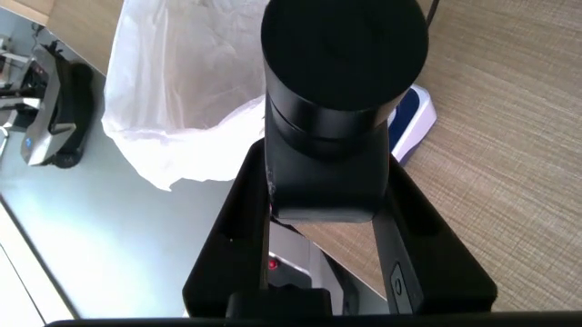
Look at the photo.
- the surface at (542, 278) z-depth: 22 cm
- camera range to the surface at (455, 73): 26 cm
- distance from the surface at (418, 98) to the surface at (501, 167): 9 cm
